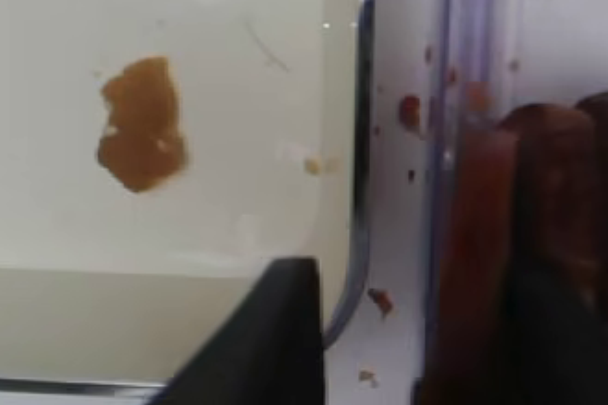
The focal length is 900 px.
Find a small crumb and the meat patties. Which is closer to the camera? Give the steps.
Small crumb: pixel (139, 122), depth ≈ 17.0 cm
Meat patties: pixel (466, 350), depth ≈ 10.9 cm
Comparison: 10.9 < 17.0
Closer: meat patties
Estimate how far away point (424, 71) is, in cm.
16.8
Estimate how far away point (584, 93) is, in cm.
16.8
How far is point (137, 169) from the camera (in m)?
0.172
